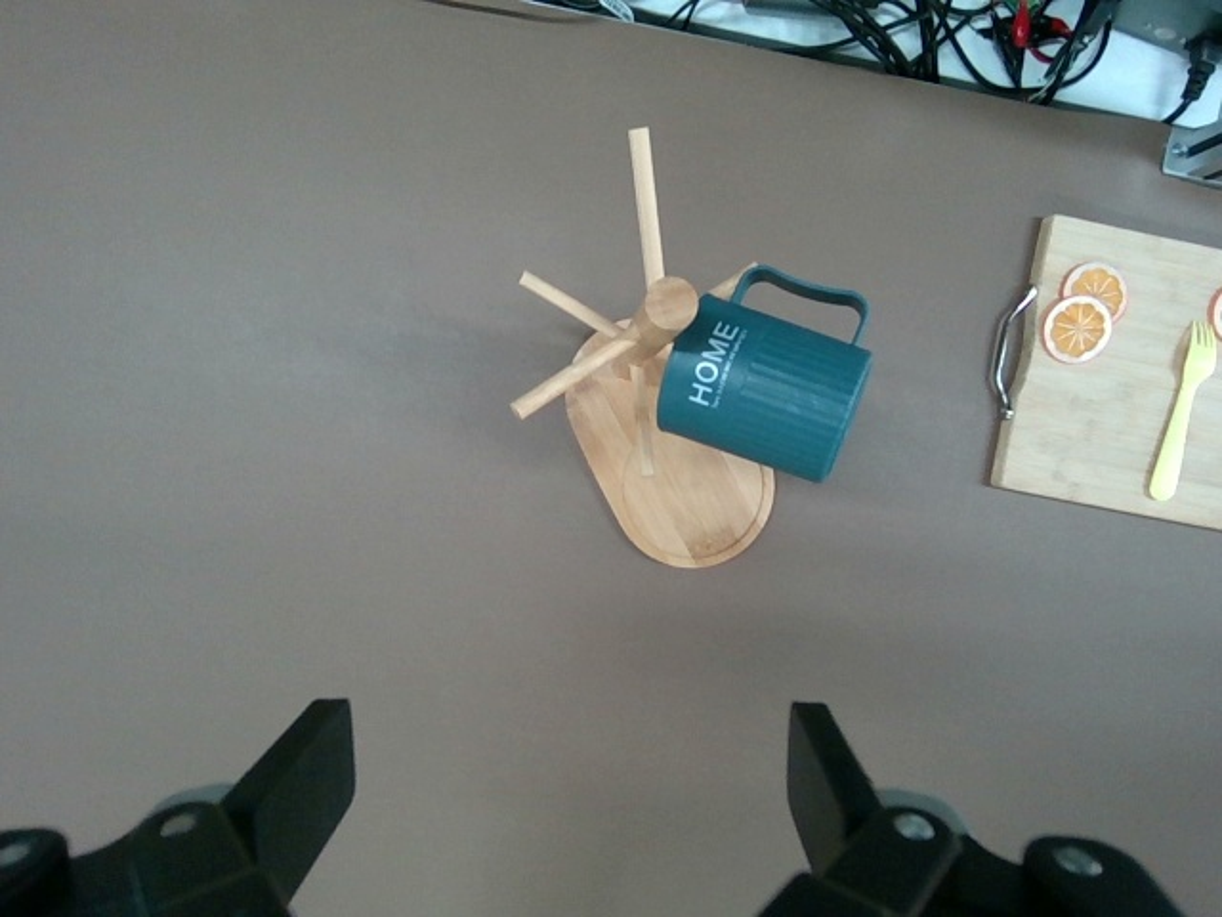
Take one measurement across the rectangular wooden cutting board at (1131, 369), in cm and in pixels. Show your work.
Actual span: about 23.6 cm
Edge pixels: (1105, 506), (1158, 238)
Span in pixels = sqrt((1158 - 1105)^2 + (506 - 238)^2) = 273 px
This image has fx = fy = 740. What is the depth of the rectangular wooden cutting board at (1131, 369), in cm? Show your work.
Distance = focal length * actual span / span in pixels = 740 * 23.6 / 273 = 64.0 cm
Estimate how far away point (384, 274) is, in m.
0.605
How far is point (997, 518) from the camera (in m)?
0.651
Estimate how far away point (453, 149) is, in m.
0.605
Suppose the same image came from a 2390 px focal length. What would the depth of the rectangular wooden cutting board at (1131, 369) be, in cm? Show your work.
Distance = focal length * actual span / span in pixels = 2390 * 23.6 / 273 = 206.6 cm
